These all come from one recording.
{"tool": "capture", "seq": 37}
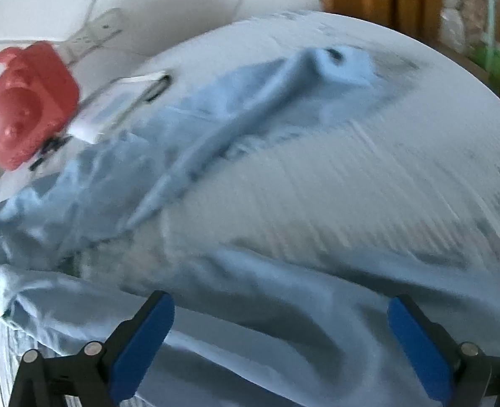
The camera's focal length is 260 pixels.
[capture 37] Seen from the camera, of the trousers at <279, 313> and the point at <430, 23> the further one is the point at <430, 23>.
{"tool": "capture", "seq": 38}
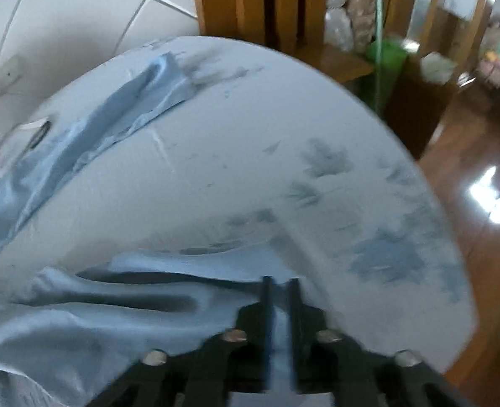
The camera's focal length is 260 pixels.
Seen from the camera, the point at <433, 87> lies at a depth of 87.3 centimetres.
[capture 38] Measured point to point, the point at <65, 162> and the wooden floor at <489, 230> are 170.0 centimetres apart.
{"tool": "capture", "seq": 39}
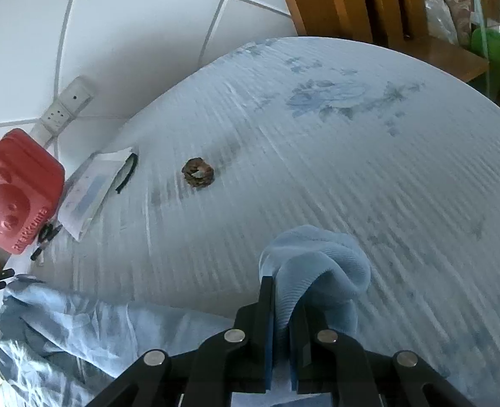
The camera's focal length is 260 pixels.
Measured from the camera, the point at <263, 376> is 6.3 centimetres away.
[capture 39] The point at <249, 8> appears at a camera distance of 58.2 centimetres.
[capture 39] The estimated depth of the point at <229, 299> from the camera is 21.1 centimetres.
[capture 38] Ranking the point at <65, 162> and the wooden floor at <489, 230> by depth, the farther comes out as the wooden floor at <489, 230>.
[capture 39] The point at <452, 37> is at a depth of 58.6 centimetres.
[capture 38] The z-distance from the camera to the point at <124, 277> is 20.0 centimetres.
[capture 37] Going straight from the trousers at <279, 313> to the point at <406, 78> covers 33.9 centimetres.
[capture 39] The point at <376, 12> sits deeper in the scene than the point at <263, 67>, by 13.7 centimetres.
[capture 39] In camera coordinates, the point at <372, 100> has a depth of 27.0 centimetres.
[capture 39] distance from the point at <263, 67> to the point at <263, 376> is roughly 46.0 centimetres
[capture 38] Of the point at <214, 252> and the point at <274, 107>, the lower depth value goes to the point at <214, 252>.
